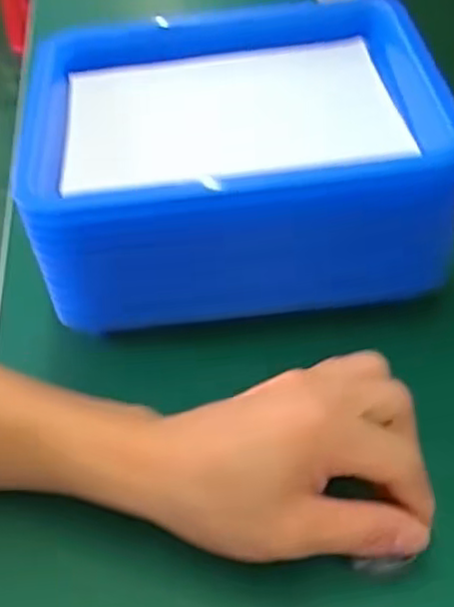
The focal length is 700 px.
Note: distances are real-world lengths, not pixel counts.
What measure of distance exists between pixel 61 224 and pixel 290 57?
0.201 meters

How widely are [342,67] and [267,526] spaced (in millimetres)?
312

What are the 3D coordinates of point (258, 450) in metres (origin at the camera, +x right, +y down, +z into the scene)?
(0.012, 0.056, 0.265)

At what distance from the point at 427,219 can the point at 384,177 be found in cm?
3.5

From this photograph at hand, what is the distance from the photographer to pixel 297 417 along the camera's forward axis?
0.267 meters

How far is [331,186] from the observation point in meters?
0.333

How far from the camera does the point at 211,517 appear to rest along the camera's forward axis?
0.268 meters

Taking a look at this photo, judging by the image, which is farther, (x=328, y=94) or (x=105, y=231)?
(x=328, y=94)

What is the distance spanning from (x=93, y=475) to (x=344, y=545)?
0.105 metres

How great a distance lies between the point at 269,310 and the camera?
37.9 centimetres

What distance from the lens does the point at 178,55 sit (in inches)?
17.12

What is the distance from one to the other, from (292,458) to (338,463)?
0.060 ft

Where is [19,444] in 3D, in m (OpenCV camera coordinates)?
(-0.089, 0.060, 0.296)

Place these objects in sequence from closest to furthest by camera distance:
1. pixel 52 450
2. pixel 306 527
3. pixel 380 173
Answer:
pixel 306 527
pixel 52 450
pixel 380 173

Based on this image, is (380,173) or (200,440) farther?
(380,173)

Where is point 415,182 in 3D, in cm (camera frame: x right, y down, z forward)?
(8.8, -5.6, 33.3)

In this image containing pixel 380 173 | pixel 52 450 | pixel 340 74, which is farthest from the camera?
pixel 340 74

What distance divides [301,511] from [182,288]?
14.5cm

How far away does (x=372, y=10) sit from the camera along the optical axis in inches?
16.91

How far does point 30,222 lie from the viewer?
33.4 cm

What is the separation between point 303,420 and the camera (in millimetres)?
265

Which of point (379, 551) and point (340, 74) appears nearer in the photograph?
point (379, 551)

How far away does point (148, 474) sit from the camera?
10.87 inches
